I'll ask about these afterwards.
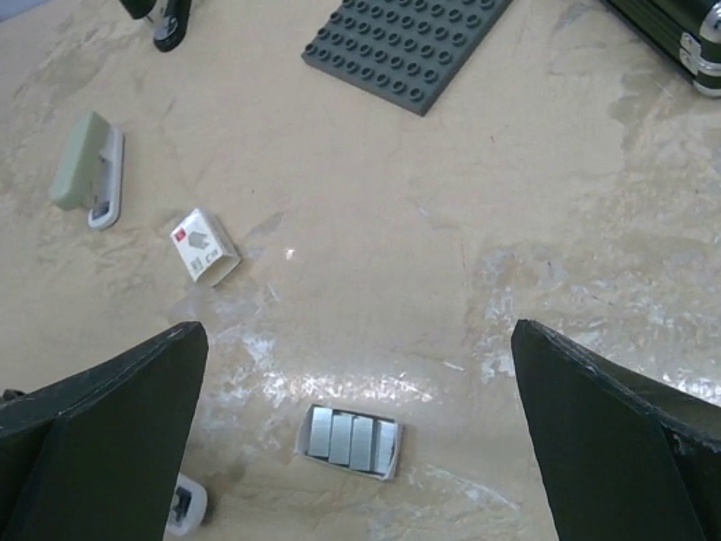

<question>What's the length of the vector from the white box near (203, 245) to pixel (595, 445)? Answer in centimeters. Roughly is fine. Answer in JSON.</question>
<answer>{"estimate_cm": 33}</answer>
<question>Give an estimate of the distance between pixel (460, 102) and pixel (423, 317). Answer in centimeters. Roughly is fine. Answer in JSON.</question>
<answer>{"estimate_cm": 15}</answer>
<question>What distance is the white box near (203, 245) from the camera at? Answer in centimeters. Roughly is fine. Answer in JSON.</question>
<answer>{"estimate_cm": 39}</answer>
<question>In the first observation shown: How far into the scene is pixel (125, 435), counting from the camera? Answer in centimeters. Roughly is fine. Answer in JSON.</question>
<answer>{"estimate_cm": 10}</answer>
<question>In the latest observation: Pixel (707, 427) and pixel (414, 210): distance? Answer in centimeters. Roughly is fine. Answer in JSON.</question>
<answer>{"estimate_cm": 27}</answer>
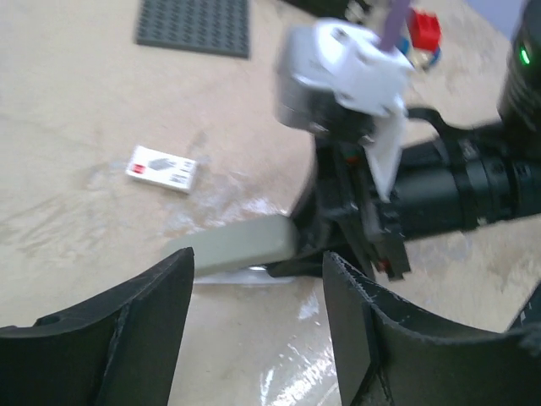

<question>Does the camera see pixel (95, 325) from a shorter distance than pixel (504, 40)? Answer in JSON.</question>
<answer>{"estimate": true}</answer>
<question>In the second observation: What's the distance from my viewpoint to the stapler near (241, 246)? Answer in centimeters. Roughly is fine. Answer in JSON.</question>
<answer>{"estimate_cm": 22}</answer>
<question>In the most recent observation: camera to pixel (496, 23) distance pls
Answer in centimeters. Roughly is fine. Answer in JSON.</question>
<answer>{"estimate_cm": 55}</answer>
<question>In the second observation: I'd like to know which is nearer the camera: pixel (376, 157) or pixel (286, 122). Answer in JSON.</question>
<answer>{"estimate": "pixel (286, 122)"}</answer>
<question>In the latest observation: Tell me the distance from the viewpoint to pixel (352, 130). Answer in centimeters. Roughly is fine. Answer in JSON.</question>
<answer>{"estimate_cm": 13}</answer>
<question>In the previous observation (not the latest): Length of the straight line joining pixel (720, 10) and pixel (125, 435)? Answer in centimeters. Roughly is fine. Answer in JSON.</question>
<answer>{"estimate_cm": 29}</answer>
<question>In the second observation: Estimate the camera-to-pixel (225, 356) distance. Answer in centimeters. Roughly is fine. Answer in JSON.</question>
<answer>{"estimate_cm": 25}</answer>
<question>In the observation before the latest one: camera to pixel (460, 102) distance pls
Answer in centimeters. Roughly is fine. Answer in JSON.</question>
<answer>{"estimate_cm": 35}</answer>
